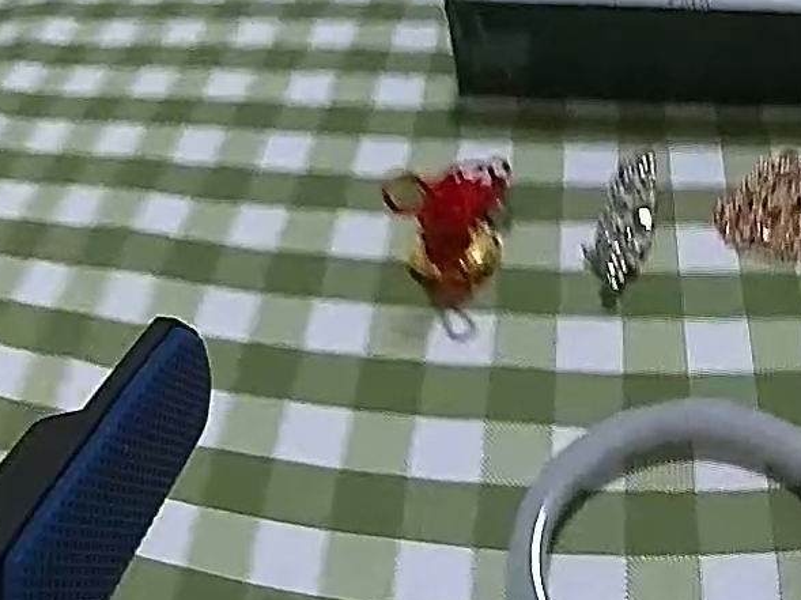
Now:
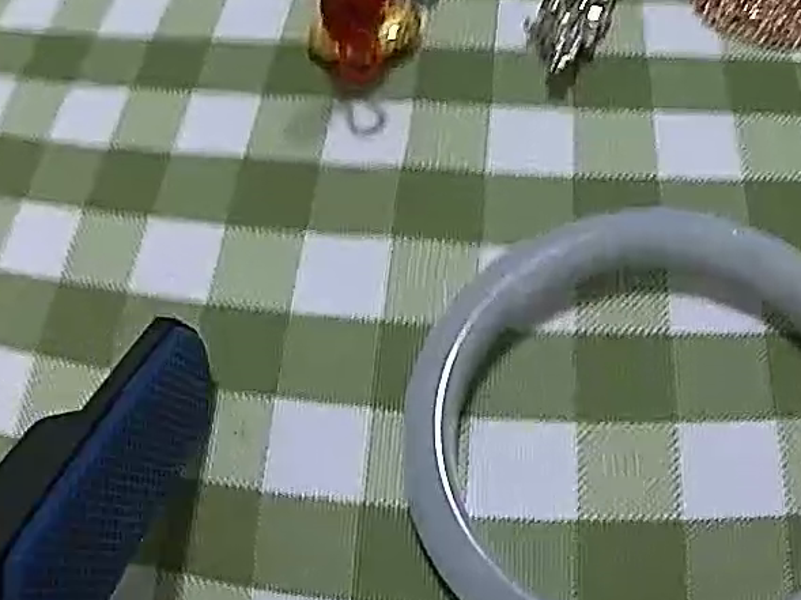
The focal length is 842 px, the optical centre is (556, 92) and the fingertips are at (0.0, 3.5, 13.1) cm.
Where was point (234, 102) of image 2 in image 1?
[351, 309]
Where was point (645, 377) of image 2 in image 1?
[676, 523]
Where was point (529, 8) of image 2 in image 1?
[586, 234]
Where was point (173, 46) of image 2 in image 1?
[294, 259]
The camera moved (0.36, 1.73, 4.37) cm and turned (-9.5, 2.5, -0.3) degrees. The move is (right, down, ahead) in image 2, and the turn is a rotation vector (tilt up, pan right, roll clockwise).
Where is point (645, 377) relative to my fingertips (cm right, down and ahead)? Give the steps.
In image 1: (676, 523)
Lens distortion: too large to triangulate
Depth by eye ≈ 11.7 cm
Right of the camera ≈ 1.3 cm
Down from the camera ≈ 4.1 cm
Offset = (right, down, depth) − fingertips = (1.3, 4.1, 11.7) − (0.0, 3.5, 13.1) = (1.3, 0.6, -1.4) cm
Between the fingers? yes
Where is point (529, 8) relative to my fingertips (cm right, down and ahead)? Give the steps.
In image 1: (586, 234)
Lens distortion: small
With the camera's turn undone = (586, 234) rotated by (9.5, -2.5, 0.3) degrees = (549, 93)
Disparity in y = 93 − 8 = 85 px
Pixels from centre = 93 − 92 = 1 px
Depth = (focal length × move down − pixels from centre × move ahead) ÷ disparity = (842 × 1.73 − 1 × 4.37) ÷ 85 = (1456.66 − 4.37) ÷ 85 = 1452.29 ÷ 85 = 17.1 cm
Right of the camera = (x − centre x) × depth ÷ focal length = (529 − 556) × 17.1 ÷ 842 = -0.5 cm
Down from the camera = (y − centre y) × depth ÷ focal length = (8 − 92) × 17.1 ÷ 842 = -1.7 cm
Offset = (right, down, depth) − fingertips = (-0.5, -1.7, 17.1) − (0.0, 3.5, 13.1) = (-0.5, -5.2, 4.0) cm
Between the fingers? no
